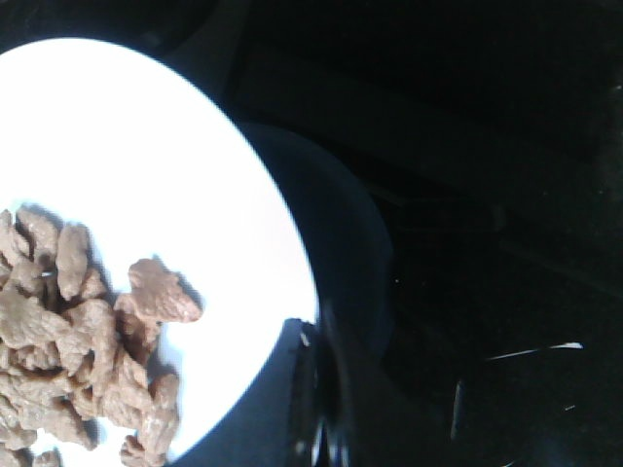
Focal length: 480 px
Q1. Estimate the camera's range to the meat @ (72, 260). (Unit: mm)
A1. It's 173 millimetres away.

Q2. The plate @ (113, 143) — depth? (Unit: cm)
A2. Roughly 15.3 centimetres.

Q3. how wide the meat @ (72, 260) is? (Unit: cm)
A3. Around 1.1 centimetres across.

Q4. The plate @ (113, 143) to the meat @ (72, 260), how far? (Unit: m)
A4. About 0.049 metres apart.

